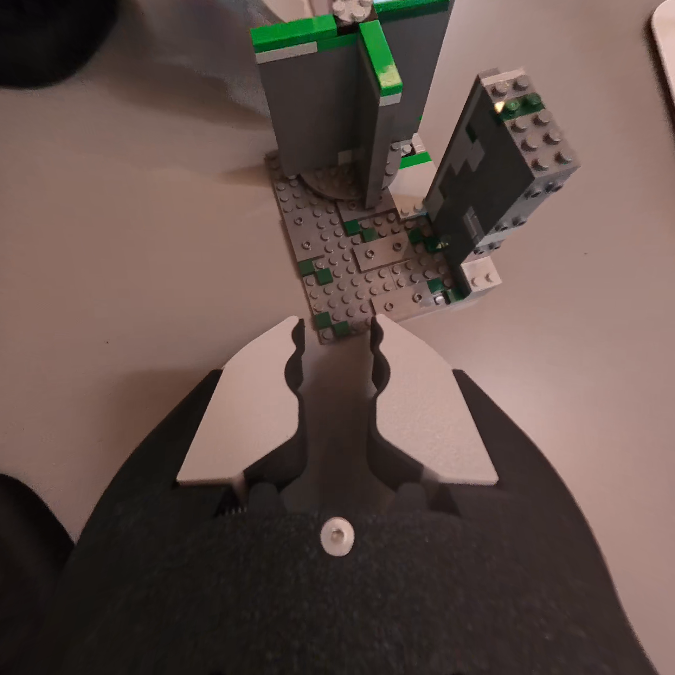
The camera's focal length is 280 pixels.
### Checking: how far is the surface at (653, 332) from my camera right now?
Options: 4 inches | 6 inches
6 inches

### Does the surface at (476, 39) appear closer to the camera than the surface at (209, 538) in this picture?
Options: Yes | No
No

### what depth is the surface at (412, 44) at
Options: 5 inches | 3 inches
5 inches

### The surface at (16, 163) — depth?
Options: 4 inches | 7 inches
7 inches

### Find the depth of the surface at (539, 51).
Options: 4 inches | 2 inches | 8 inches | 1 inch
8 inches

### Report the depth value at the surface at (183, 177).
Options: 13 inches | 7 inches
7 inches

### The surface at (653, 332) is how far from the surface at (412, 44)?
Options: 26 inches | 8 inches | 14 inches | 48 inches
8 inches

### Length of the straight line joining the surface at (16, 163) and the surface at (183, 177)?
Options: 4 inches | 9 inches | 6 inches | 13 inches
4 inches

